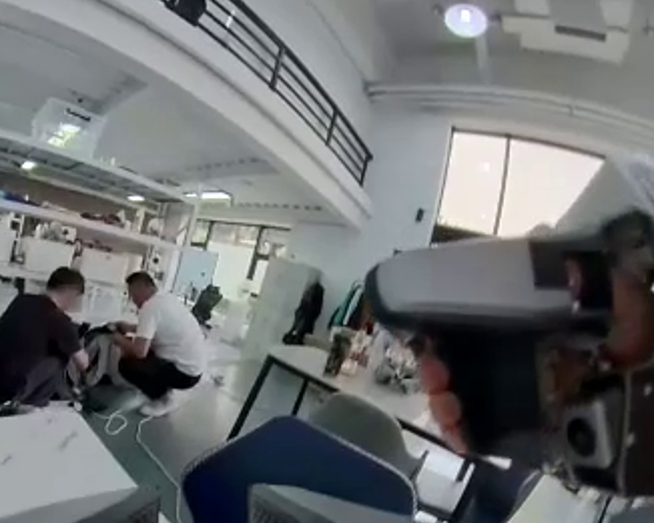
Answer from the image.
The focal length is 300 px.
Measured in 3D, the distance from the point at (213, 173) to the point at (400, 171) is 292.9 cm.
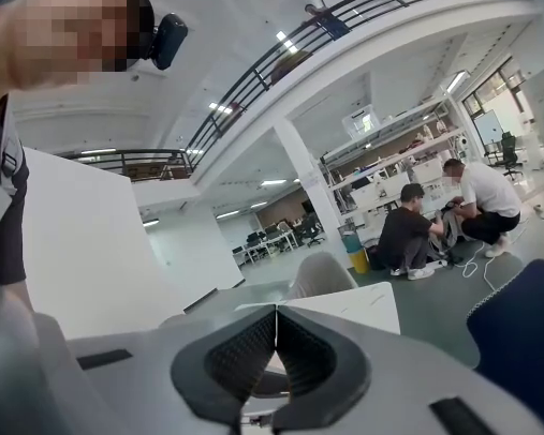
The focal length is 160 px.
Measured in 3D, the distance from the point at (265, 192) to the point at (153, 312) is 525.3 cm.
